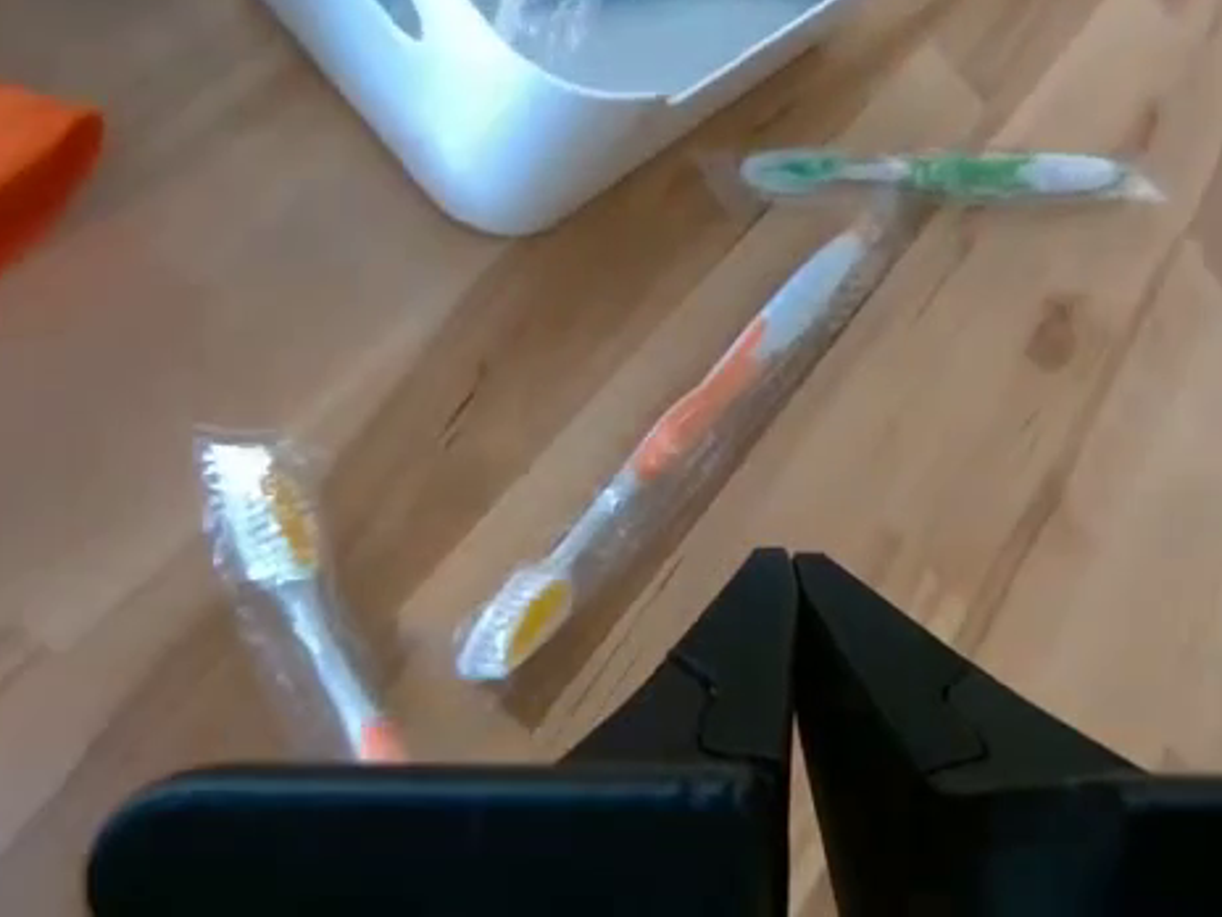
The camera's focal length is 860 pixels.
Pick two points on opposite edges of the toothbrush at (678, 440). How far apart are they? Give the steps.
Real size ≈ 2.1 cm
Edges: (658, 422), (712, 472)
Size in the image = √((712 - 658)² + (472 - 422)²) = 74 px
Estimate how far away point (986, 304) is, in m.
0.317
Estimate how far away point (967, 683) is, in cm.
6.9
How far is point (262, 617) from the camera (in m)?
0.186
